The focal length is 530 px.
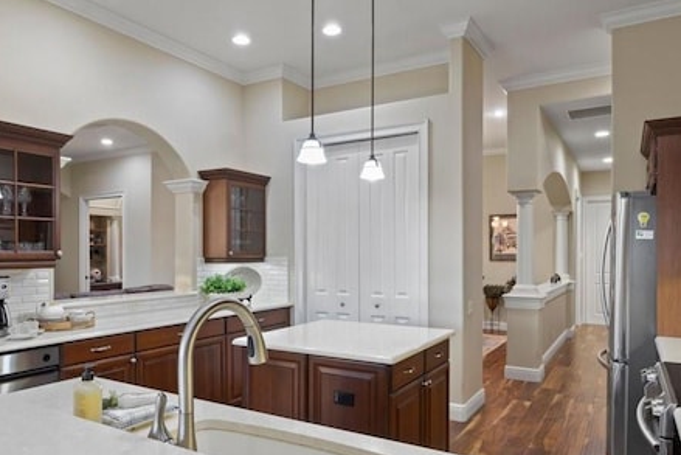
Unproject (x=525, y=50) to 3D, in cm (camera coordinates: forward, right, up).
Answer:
(493, 168, 161)

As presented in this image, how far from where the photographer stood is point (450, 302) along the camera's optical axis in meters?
4.38

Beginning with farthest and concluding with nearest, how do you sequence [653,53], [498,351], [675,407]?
[498,351] → [653,53] → [675,407]

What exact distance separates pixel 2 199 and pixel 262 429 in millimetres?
2656

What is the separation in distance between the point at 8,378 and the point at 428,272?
3.08 meters

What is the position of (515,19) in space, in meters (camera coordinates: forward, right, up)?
(4.28, 1.38, 1.64)

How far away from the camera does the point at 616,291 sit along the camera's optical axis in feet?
11.2

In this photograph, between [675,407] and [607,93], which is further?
[607,93]

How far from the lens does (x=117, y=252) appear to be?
9038 mm

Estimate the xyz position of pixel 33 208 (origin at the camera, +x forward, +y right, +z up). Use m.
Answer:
(3.42, -2.02, 0.12)

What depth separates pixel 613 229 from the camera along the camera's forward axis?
354 centimetres

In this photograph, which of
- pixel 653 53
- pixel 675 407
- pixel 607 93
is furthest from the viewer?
pixel 607 93

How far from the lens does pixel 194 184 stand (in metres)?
4.92

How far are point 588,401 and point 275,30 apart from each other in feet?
14.2

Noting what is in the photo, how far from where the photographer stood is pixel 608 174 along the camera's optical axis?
1015 cm

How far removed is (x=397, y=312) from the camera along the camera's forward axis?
4.62 metres

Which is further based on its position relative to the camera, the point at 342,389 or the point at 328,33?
the point at 328,33

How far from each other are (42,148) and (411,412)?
2.84m

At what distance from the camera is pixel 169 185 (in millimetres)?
4996

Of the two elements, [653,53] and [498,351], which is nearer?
[653,53]

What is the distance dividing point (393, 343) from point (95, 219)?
748cm

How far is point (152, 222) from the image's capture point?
7.36m

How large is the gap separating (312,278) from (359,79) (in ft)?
6.76
